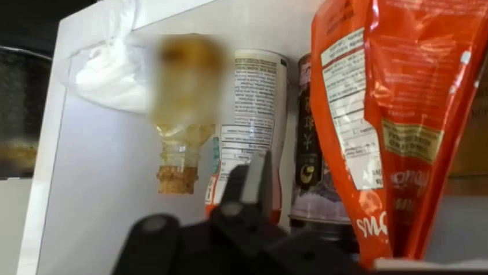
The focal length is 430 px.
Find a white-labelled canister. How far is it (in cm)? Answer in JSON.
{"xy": [250, 129], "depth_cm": 33.7}
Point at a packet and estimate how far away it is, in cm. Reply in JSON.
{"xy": [405, 19], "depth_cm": 18.3}
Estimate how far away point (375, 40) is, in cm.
18.6
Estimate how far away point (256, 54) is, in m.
0.351
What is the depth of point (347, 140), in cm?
19.5
